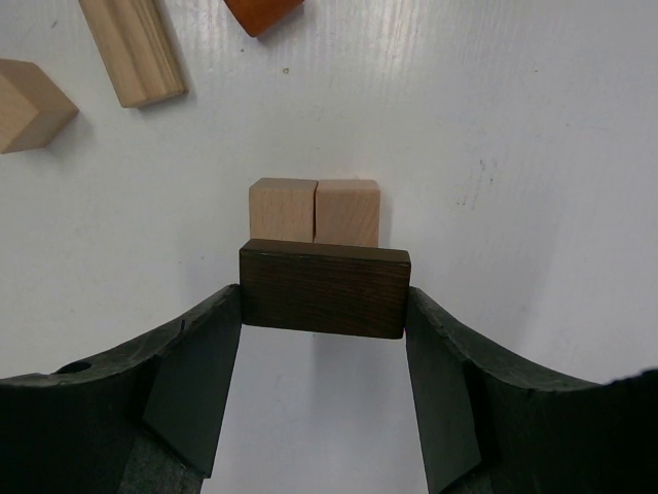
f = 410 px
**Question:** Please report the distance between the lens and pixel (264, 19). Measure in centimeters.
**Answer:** ~17.2 centimeters.

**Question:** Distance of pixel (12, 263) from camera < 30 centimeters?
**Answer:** Yes.

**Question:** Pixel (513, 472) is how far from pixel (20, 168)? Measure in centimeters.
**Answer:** ~26.1 centimeters.

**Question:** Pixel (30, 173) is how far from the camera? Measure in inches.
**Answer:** ~8.5 inches.

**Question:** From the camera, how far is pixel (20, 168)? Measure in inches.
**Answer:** ~8.4 inches.

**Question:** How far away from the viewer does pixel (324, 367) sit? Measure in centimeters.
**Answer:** ~25.2 centimeters.

